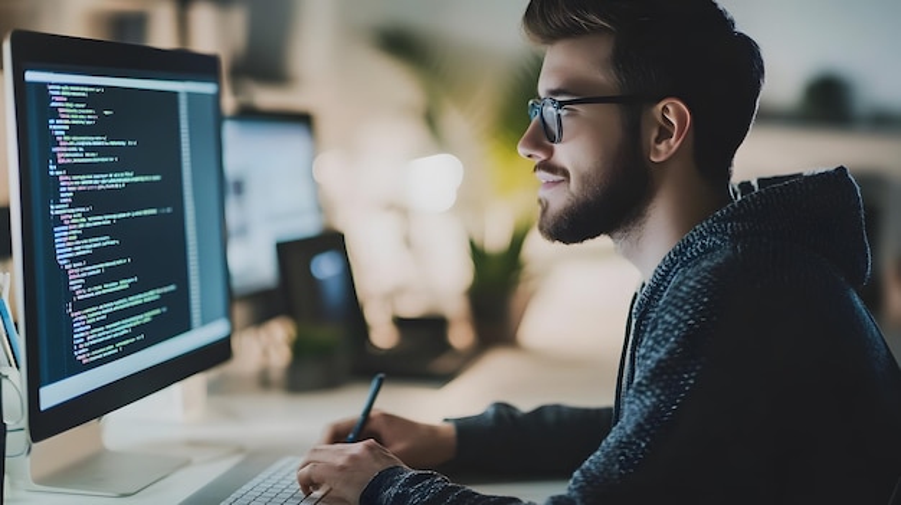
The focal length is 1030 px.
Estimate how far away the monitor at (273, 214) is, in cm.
203.9
